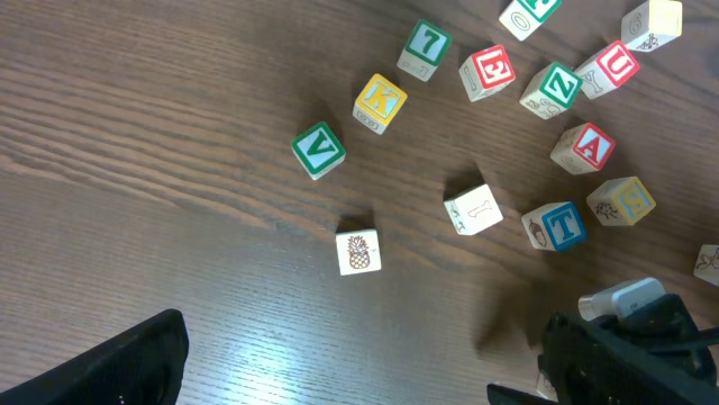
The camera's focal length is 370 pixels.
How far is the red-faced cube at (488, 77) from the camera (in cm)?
29.3
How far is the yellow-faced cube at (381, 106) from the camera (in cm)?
27.5
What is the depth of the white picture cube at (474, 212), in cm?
28.7
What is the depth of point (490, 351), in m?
0.304
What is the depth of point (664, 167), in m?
0.330
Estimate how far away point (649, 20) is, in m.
0.304
